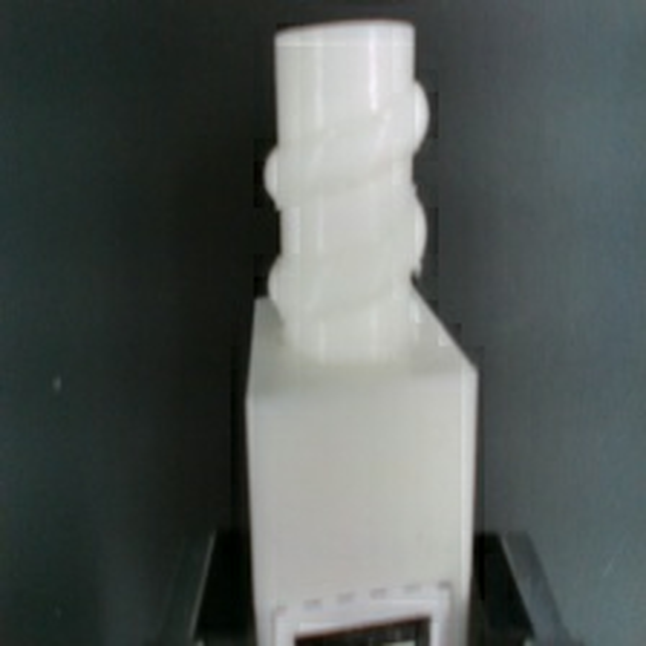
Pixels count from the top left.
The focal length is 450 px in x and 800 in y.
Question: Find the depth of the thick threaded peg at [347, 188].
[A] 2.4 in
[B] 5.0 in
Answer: A

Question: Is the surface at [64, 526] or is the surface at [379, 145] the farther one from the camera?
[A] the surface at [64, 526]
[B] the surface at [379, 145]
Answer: A

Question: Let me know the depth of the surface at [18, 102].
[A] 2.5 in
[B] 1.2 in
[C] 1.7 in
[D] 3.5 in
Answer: D

